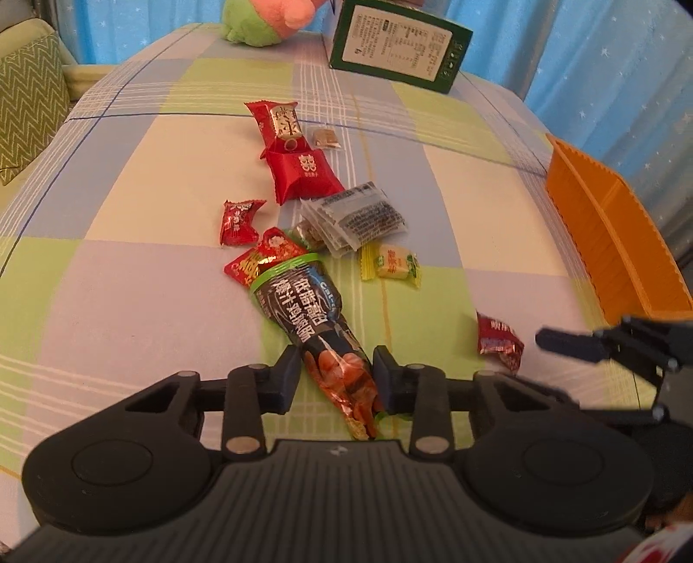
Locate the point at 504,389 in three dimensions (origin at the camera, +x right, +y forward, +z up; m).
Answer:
(0.050, 0.084, -0.035)

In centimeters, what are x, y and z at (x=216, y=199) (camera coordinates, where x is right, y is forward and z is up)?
(-9.2, 22.9, 5.6)

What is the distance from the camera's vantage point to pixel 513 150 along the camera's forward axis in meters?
0.402

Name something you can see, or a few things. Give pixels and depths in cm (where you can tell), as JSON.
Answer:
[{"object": "yellow-green sweet", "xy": [392, 265], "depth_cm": 21.6}, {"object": "long dark snack pouch", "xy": [323, 329], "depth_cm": 16.5}, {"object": "red pillow-shaped packet", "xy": [303, 176], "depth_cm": 22.6}, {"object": "small red candy", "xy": [239, 222], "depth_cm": 20.3}, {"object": "green box", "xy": [396, 46], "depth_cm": 38.6}, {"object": "clear printed packet", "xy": [357, 221]}]

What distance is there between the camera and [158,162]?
0.239 metres

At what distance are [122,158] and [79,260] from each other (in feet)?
0.371

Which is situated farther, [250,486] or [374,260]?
[374,260]

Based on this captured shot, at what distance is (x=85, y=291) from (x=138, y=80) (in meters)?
0.323

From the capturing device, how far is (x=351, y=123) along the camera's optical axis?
0.327 meters

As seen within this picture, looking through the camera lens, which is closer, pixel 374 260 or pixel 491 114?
pixel 374 260

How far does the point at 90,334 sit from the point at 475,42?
3.103 ft

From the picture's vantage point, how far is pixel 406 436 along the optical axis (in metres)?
0.162

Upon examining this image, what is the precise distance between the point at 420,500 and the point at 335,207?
0.178 metres

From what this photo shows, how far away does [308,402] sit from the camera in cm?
16.6

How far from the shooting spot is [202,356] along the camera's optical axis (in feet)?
0.544

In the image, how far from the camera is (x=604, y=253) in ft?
0.834

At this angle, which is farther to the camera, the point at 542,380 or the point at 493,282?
the point at 493,282

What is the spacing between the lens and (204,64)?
359mm
